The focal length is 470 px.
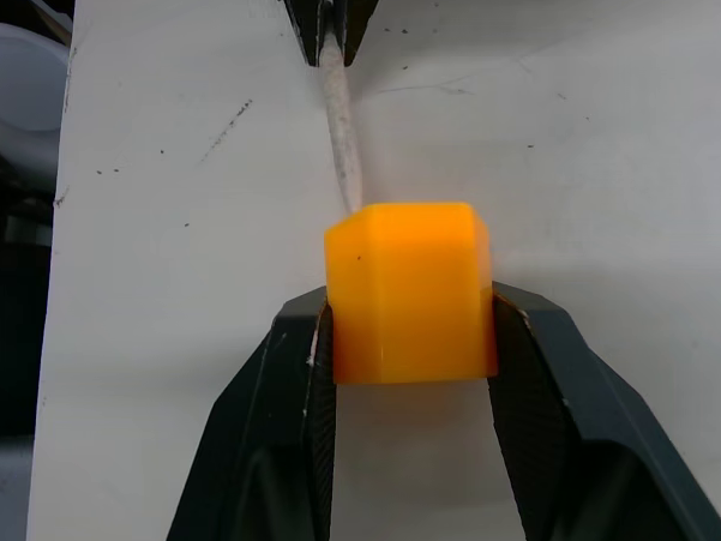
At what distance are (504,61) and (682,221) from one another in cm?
5.6

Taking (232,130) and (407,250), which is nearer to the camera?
(407,250)

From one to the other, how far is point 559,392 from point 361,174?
0.066 meters

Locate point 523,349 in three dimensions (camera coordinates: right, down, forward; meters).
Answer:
(0.025, 0.012, 0.072)

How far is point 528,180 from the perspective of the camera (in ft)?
0.352

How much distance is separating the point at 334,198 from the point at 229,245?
0.086ft

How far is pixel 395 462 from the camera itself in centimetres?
8.8

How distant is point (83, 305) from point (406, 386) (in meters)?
0.074

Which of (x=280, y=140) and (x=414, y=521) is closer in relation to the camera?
(x=414, y=521)

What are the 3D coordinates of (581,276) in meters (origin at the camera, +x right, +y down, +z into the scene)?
(0.048, 0.001, 0.102)

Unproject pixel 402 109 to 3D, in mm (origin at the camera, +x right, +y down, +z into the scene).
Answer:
(10, -39, 113)

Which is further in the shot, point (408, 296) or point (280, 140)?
point (280, 140)

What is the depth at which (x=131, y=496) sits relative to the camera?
0.315 feet

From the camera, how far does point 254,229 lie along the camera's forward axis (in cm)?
10.8

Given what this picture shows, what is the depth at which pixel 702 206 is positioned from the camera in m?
0.105

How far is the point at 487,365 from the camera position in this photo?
7.9cm

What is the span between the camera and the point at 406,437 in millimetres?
90

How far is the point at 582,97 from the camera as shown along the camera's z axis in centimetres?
11.2

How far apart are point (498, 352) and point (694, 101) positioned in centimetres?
8.5

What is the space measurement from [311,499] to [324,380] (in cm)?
1.8

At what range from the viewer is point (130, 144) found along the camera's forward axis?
115 mm
